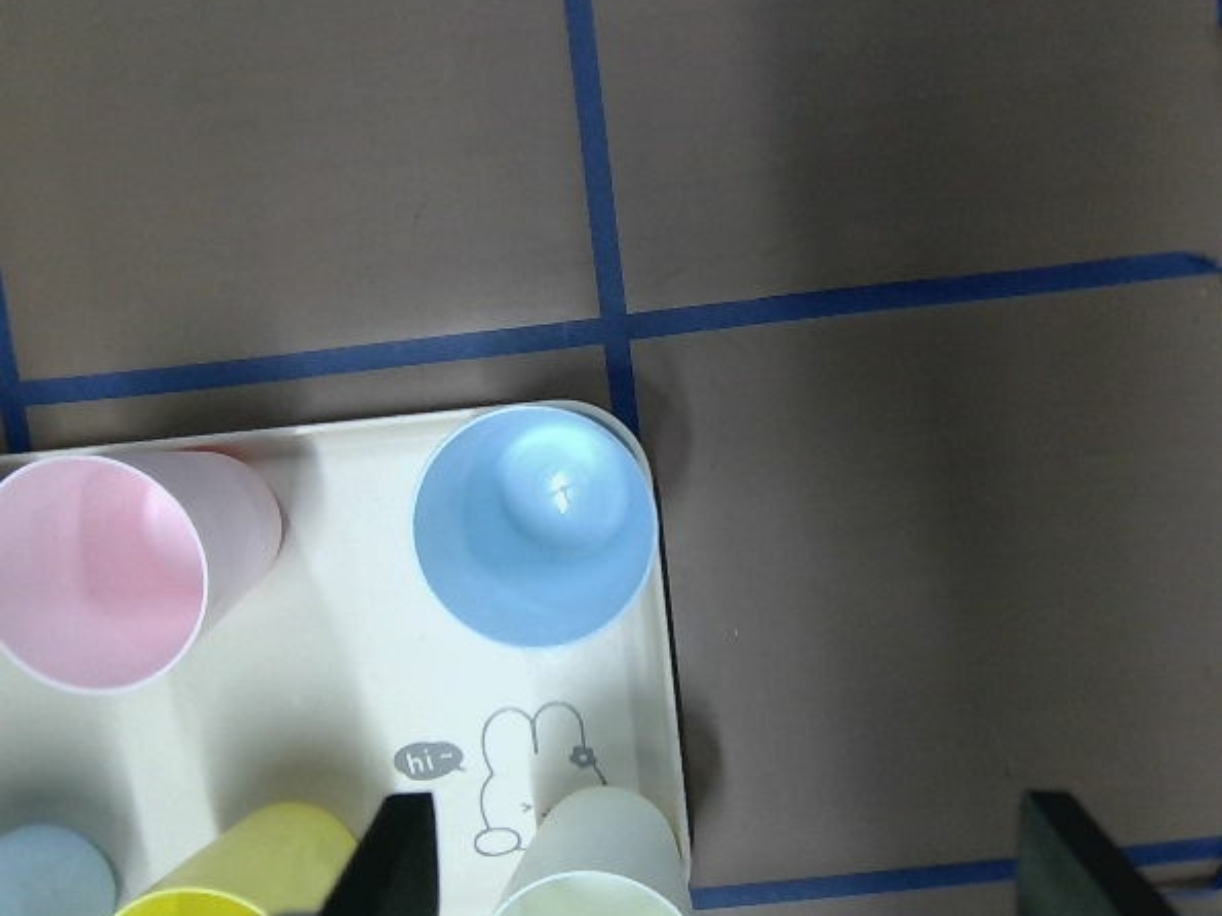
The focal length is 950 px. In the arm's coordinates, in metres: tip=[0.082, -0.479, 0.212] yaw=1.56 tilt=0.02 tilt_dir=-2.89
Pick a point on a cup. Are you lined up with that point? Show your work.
Cup: at (130, 551)
Spot straight below the gripper: (701, 561)
Offset right in the image ≈ -0.214 m
Offset up in the image ≈ 0.014 m
Image right, in the arm's axes = (cos(yaw), sin(yaw)) = (cos(1.56), sin(1.56)) = (0.011, 1.000)
Image up, in the arm's axes = (-sin(yaw), cos(yaw)) = (-1.000, 0.011)
Move = offset right × image right + offset up × image up = -0.214 × (0.011, 1.000) + 0.014 × (-1.000, 0.011) = (-0.016, -0.214) m
Target = tip + move = (0.082, -0.479) + (-0.016, -0.214) = (0.066, -0.693) m
Distance to move = √((-0.016)² + (-0.214)²) = 0.215 m
Lined up (within 0.02 m)? 0.215 ≥ 0.02, so no
